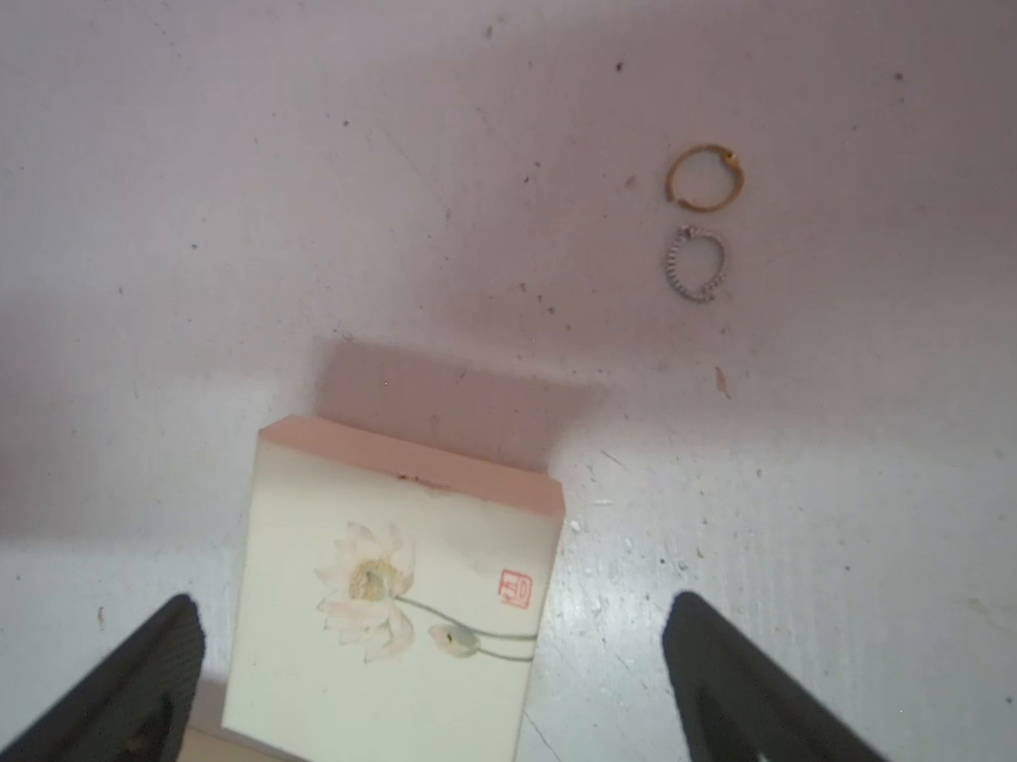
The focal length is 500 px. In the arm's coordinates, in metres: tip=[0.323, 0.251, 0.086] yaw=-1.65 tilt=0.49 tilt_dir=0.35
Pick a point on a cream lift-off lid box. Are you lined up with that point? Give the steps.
Cream lift-off lid box: pixel (399, 587)
Spot straight below the gripper: (470, 535)
Error right in the image ≈ -0.021 m
Error up in the image ≈ -0.017 m
Image right, in the arm's axes = (cos(yaw), sin(yaw)) = (cos(-1.65), sin(-1.65)) = (-0.079, -0.997)
Image up, in the arm's axes = (-sin(yaw), cos(yaw)) = (0.997, -0.079)
Move = error right * image right + error up * image up = -0.021 * (-0.079, -0.997) + (-0.017) * (0.997, -0.079) = (-0.015, 0.022) m
Goal = tip + move = (0.323, 0.251) + (-0.015, 0.022) = (0.308, 0.273) m
Distance to move = sqrt((-0.015)^2 + 0.022^2) = 0.027 m
Lined up (within 0.02 m)? 0.027 >= 0.02, so no
